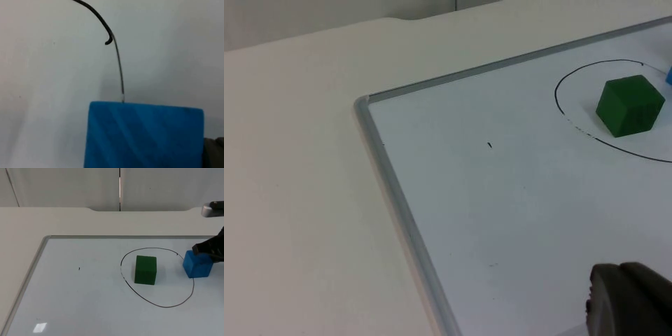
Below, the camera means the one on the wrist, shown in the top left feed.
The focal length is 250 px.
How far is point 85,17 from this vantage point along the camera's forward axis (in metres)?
0.17

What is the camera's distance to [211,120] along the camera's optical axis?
156mm

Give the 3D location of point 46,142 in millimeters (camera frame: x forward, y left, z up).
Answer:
(162, 42, -38)

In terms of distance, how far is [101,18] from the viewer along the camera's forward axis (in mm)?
171

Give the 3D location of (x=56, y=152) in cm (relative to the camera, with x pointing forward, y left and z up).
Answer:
(16.0, 3.5, -4.4)

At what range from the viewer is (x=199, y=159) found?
0.10 meters

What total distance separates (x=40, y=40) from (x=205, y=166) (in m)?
0.13

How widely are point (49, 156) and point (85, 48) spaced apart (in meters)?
0.07

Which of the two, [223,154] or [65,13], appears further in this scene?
[65,13]

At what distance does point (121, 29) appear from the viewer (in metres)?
0.17

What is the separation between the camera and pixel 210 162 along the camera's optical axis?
0.303 ft

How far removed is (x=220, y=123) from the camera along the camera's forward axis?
6.13 inches

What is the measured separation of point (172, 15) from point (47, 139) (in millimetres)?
117

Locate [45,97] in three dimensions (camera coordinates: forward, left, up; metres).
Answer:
(0.166, 0.044, -0.009)

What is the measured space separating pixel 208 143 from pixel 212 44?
0.08 metres

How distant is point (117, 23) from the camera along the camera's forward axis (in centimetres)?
17.0

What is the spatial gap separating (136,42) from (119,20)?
0.02 m

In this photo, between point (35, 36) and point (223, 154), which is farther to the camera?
point (35, 36)

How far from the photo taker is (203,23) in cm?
16.6

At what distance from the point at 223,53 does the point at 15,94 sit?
0.456 feet

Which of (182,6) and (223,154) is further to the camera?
(182,6)
